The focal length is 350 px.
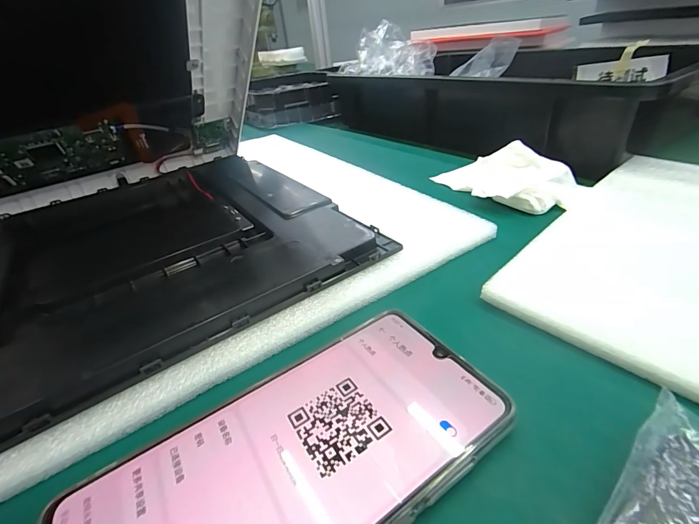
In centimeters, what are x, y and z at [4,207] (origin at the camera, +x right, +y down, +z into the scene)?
(-32.5, -5.2, 33.1)

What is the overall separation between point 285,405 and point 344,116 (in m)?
0.524

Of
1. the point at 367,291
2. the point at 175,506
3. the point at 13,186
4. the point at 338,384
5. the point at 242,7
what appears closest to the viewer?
the point at 175,506

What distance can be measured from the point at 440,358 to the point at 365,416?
40 millimetres

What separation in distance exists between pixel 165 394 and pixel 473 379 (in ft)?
0.411

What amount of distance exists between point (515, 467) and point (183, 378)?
13.3 centimetres

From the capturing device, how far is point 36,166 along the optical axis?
0.955ft

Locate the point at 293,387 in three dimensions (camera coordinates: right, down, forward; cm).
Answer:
(-2.3, 5.1, 14.1)

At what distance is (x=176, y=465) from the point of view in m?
0.121

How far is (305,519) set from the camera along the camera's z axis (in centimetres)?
10.2

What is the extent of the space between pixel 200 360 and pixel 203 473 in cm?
5.2

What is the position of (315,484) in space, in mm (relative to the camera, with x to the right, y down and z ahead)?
(-11, 70, 110)

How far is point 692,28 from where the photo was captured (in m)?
0.450

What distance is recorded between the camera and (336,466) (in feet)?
0.373

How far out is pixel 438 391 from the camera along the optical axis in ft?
0.435

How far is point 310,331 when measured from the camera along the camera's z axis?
0.583ft

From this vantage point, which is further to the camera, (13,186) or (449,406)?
(13,186)

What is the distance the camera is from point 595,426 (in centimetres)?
12.6

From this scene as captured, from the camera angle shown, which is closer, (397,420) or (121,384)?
(397,420)

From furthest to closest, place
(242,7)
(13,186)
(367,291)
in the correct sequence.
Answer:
(13,186)
(242,7)
(367,291)

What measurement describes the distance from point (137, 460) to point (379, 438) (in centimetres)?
8.5

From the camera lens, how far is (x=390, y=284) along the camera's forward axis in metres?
0.197

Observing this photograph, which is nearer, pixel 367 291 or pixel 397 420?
pixel 397 420
